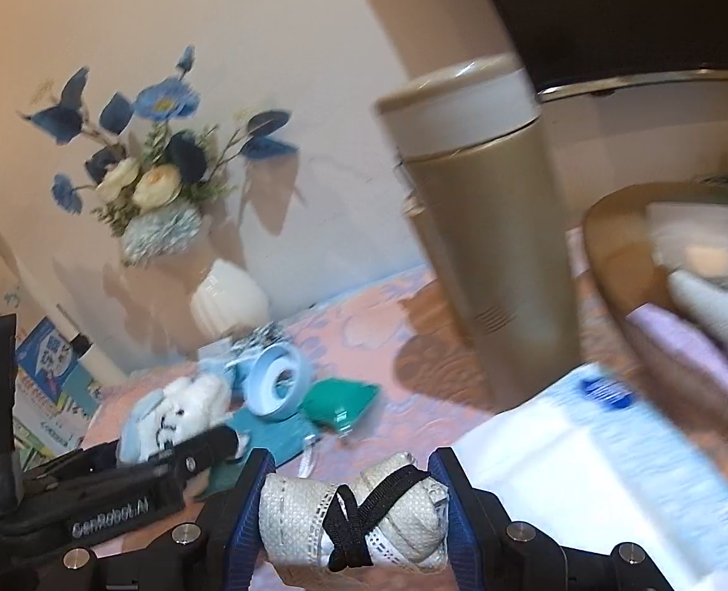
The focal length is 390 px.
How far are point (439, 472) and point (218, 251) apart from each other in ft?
1.486

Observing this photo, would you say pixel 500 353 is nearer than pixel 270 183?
Yes

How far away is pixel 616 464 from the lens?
11.6cm

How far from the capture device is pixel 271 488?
0.093m

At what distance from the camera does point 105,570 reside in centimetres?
5.3

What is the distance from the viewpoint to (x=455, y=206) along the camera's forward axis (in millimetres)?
159

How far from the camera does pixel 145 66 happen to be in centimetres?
34.2

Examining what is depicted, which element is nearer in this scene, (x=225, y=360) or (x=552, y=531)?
(x=552, y=531)

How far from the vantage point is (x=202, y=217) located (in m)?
0.407

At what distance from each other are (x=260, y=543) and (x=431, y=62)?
41.7cm

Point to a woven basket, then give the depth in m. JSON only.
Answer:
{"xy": [633, 275], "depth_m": 0.239}

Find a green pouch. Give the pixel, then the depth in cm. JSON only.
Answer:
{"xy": [341, 401], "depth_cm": 26.9}

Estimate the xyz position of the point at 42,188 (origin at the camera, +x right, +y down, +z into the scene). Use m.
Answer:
(-0.491, -0.194, 0.434)

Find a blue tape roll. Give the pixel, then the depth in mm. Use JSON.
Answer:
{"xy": [275, 382], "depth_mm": 353}

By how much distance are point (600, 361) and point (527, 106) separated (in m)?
0.177

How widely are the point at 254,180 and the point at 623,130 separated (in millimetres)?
437

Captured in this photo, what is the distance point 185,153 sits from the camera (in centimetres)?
35.2

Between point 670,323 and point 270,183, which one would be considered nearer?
point 670,323

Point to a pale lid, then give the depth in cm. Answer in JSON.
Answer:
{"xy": [465, 110], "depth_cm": 13.1}

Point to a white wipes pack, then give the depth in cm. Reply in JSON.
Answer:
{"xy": [595, 467], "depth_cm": 12.1}

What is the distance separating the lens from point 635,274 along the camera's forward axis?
240 millimetres

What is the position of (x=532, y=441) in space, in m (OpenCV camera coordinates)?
(0.073, 0.060, 0.146)

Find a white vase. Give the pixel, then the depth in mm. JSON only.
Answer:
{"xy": [228, 304], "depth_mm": 426}
